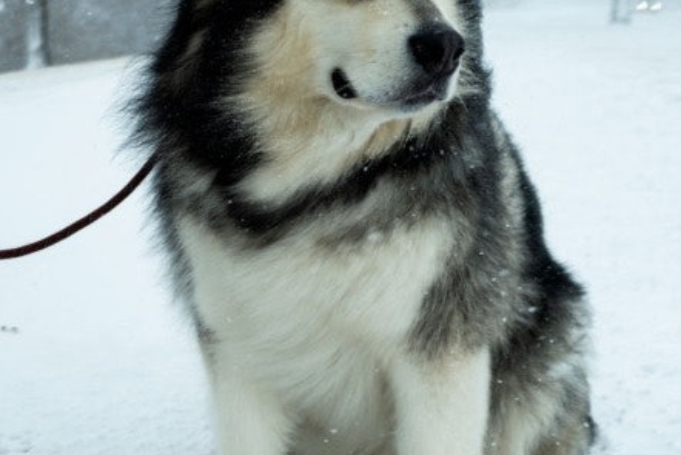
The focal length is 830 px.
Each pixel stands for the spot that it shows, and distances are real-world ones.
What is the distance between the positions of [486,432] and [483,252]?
76 centimetres

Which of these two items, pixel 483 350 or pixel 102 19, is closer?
pixel 483 350

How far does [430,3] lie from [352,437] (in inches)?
60.2

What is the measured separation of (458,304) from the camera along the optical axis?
2.61 meters

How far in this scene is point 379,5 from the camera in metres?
2.37

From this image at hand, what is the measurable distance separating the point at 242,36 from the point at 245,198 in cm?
50

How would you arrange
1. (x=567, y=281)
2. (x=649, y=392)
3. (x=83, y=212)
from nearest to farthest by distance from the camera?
1. (x=567, y=281)
2. (x=649, y=392)
3. (x=83, y=212)

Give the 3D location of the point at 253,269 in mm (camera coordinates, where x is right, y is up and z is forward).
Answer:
(-267, -129, 2595)

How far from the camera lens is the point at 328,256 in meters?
2.52

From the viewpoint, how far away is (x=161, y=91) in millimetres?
2827

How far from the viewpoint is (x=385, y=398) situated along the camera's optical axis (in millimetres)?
2789

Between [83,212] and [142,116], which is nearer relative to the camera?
[142,116]

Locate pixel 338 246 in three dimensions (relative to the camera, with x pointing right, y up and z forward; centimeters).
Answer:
(-1, -6, 251)

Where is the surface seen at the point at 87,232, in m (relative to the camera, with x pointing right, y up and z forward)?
(-2.48, -0.05, 8.32)

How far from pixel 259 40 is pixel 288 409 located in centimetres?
126

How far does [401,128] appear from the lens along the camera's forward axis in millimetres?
2580

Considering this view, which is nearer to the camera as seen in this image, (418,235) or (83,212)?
(418,235)

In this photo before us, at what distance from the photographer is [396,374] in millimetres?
2623

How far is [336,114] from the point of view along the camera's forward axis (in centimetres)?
253

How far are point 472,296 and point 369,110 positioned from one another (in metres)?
0.69

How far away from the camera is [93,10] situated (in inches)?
2079

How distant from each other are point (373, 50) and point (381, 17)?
0.10 metres

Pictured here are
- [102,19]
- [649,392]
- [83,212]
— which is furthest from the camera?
[102,19]
